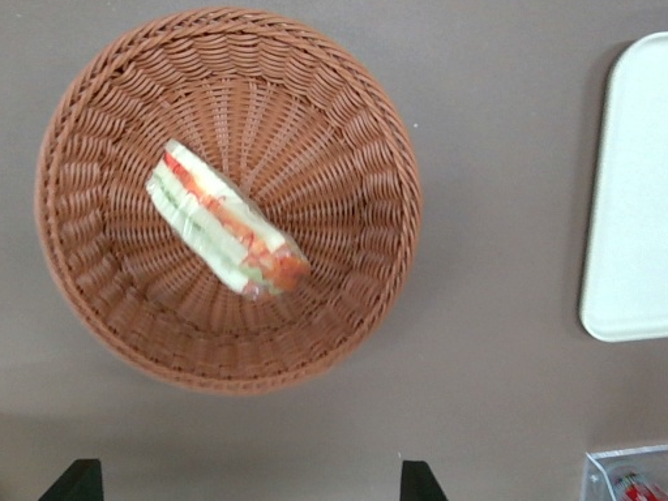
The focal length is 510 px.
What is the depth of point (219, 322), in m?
0.457
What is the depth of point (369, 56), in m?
0.400
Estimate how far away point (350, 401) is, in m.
0.508
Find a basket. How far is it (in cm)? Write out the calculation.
Position in the image: (247, 86)
Opposite edges: (91, 63), (365, 337)
Apparent size = sqrt((365 - 91)**2 + (337 - 63)**2) = 387 px
Physical size ~ 28.6 cm
Distance from the camera = focal length * physical size / apparent size = 510 * 28.6 / 387 = 37.7 cm
